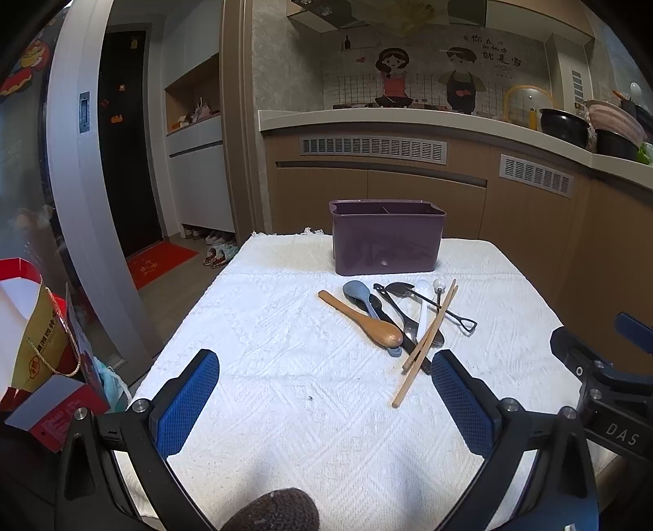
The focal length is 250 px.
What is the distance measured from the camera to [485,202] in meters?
0.713

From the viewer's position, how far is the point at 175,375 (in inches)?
9.44

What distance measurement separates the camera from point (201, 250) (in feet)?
5.940

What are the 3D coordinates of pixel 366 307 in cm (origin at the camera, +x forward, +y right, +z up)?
(34.0, 5.6, -4.0)

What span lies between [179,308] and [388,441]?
1305mm

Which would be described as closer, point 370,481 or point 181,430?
point 181,430

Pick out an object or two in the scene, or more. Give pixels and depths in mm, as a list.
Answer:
- grey-blue spoon (358, 295): 344 mm
- wooden spoon (363, 320): 307 mm
- white spoon (423, 300): 334 mm
- kitchen counter (408, 119): 689 mm
- small black shovel-shaped spoon (444, 311): 307 mm
- white textured cloth (306, 368): 257 mm

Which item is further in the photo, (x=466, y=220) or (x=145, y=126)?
(x=145, y=126)

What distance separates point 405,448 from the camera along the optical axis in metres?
0.171

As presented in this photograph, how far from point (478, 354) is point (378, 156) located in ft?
2.595

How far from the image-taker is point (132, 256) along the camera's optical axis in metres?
1.797

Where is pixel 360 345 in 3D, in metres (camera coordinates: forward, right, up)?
(0.284, 0.041, -0.079)

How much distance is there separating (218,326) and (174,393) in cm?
26.2

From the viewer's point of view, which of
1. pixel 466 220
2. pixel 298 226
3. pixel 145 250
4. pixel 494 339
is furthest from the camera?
pixel 145 250

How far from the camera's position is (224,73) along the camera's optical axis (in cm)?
79.1

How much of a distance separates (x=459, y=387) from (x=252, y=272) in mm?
406

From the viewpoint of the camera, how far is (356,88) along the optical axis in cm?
119.3

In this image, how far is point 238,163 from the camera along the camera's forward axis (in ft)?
3.312
